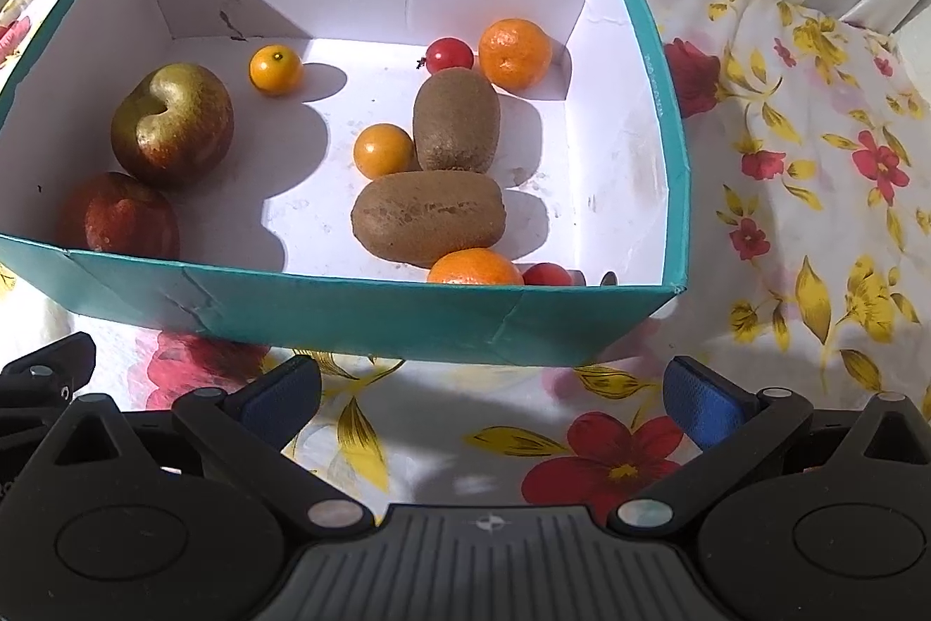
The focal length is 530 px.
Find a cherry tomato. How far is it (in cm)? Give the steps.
Position in the image: (446, 53)
Opposite edges: (421, 58), (471, 51)
Apparent size = √((471 − 421)² + (58 − 51)²) = 50 px
Actual size ≈ 3.1 cm
Distance = focal length × actual size ÷ apparent size = 530 × 3.1 ÷ 50 = 32.9 cm
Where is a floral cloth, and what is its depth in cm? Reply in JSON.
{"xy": [844, 275], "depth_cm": 31.1}
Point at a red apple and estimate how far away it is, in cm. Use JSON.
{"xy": [109, 212], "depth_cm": 19.0}
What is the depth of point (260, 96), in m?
0.298
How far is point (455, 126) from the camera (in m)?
0.267
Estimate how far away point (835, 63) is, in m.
0.418
